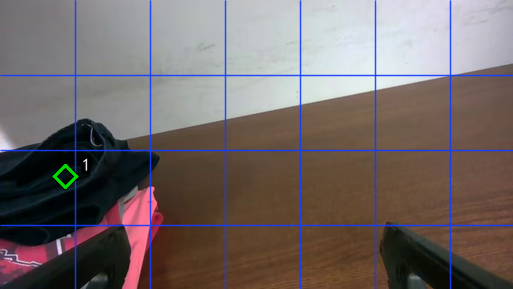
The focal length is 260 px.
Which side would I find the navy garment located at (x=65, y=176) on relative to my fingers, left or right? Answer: left
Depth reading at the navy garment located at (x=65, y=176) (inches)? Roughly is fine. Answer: 9 in
